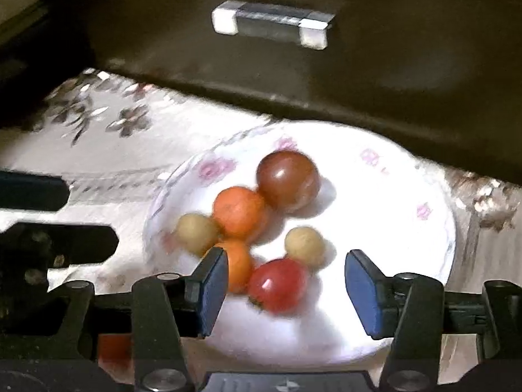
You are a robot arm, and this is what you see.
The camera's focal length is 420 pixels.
**Question:** Grasp planning: width of the bright red tomato located at (277, 284)?
**Answer:** 29 millimetres

**Question:** What's the actual width across the dark red tomato located at (289, 180)?
**Answer:** 37 millimetres

**Question:** Which is nearer to the camera, would you say: the dark red tomato located at (289, 180) or the bright red tomato located at (277, 284)?
**Answer:** the bright red tomato

**Question:** Checking: how far is the white flowered plate from my camera right now?
**Answer:** 267 millimetres

